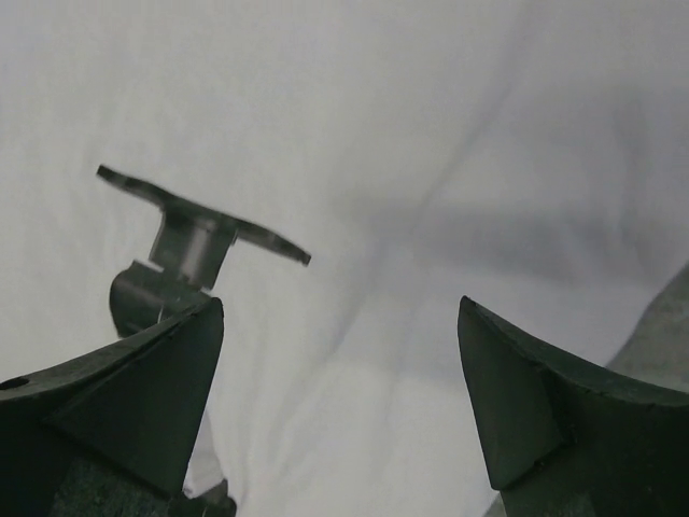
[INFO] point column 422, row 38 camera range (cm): 18
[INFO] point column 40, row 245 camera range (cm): 23
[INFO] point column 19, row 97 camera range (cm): 21
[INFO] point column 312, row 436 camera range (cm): 25
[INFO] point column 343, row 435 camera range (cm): 24
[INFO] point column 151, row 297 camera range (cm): 23
